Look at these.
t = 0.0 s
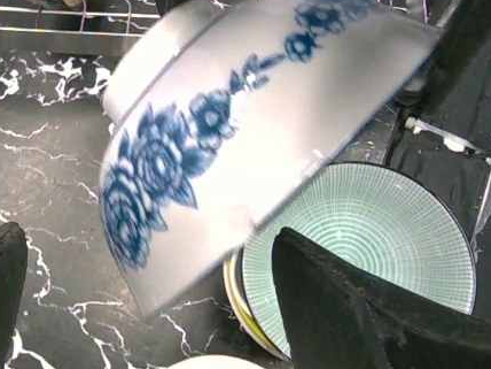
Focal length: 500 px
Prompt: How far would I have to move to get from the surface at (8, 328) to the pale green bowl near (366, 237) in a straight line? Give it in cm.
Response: 21.1 cm

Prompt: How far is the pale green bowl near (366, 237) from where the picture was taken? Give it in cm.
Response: 29.0 cm

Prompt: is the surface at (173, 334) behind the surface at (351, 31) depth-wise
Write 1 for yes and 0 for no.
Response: 1

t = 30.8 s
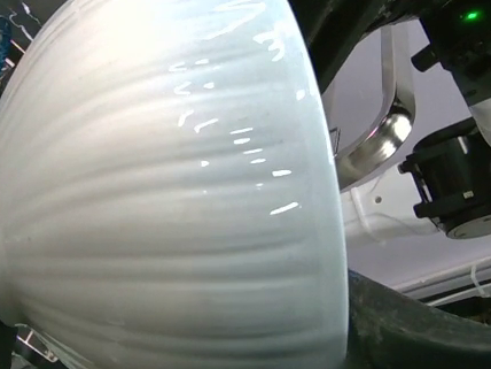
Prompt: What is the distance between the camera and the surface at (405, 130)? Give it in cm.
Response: 31.0 cm

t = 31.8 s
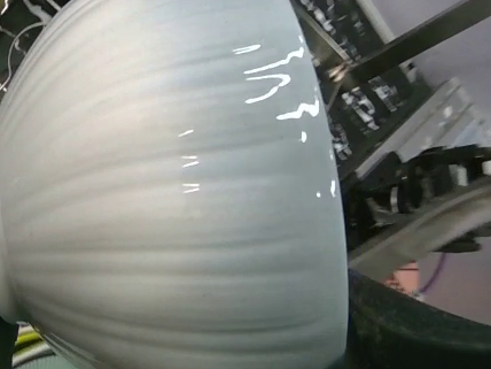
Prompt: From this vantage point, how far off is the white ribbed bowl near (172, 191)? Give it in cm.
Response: 7.4 cm

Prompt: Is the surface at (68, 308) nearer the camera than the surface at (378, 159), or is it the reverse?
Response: The surface at (68, 308)

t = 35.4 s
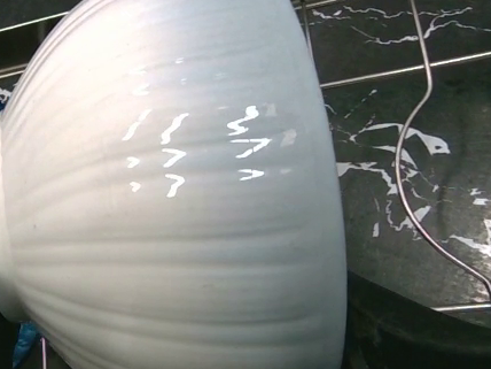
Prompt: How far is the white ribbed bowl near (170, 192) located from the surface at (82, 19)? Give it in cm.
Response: 3.9 cm

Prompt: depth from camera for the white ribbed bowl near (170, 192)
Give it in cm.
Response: 7.4 cm

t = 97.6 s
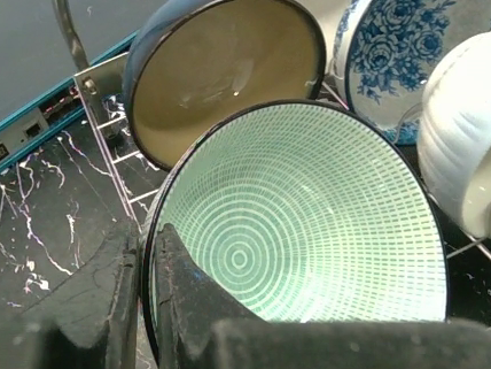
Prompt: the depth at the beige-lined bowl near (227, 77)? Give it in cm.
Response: 28.7 cm

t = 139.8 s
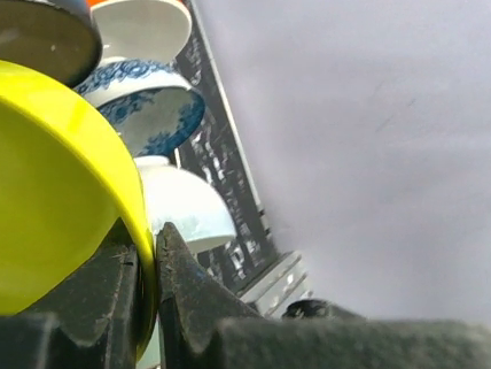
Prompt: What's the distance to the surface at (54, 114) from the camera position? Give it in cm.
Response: 10.6 cm

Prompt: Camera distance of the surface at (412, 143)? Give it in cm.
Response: 71.3 cm

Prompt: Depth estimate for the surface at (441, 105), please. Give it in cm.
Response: 69.2 cm

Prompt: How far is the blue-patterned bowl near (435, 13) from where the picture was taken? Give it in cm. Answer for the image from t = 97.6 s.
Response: 33.3 cm

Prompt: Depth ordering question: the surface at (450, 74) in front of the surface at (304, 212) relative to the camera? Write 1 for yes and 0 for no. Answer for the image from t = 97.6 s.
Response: 0

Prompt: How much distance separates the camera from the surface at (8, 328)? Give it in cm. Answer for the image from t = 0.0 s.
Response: 12.1 cm

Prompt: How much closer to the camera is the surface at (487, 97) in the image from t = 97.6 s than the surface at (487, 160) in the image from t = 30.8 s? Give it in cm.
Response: 22.9 cm

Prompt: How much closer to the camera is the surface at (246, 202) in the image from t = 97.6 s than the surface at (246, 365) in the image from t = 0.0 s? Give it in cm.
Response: 9.7 cm

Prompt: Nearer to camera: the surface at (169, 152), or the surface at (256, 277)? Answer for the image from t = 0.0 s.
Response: The surface at (169, 152)

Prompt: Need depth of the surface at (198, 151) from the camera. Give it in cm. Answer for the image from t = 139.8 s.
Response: 62.5 cm

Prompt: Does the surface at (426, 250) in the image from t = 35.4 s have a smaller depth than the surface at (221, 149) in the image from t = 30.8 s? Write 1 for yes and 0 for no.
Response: 0

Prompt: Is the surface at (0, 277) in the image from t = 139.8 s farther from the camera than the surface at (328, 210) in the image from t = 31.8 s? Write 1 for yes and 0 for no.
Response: 1

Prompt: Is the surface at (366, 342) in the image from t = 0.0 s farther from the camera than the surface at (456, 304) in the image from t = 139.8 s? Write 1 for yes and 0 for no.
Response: 0

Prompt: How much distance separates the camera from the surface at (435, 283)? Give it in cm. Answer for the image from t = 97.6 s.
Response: 18.2 cm

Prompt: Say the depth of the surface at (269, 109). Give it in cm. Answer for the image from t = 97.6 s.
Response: 16.0 cm

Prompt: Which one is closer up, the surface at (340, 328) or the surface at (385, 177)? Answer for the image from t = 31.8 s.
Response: The surface at (340, 328)

